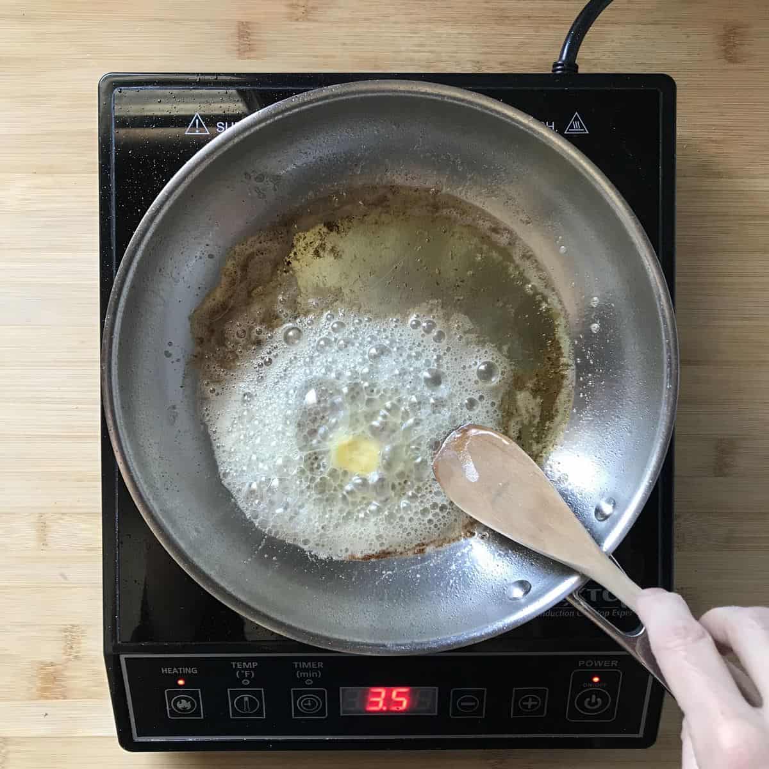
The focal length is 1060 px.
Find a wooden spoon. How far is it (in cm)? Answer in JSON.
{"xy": [534, 514], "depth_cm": 49.3}
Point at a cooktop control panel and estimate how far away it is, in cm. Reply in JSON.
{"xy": [382, 695], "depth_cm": 53.3}
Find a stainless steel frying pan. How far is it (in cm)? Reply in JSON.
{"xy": [460, 169], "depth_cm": 54.2}
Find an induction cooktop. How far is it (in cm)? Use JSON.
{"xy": [339, 691], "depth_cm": 53.3}
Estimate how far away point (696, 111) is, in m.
0.568
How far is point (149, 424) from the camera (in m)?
0.510
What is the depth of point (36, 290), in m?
0.559
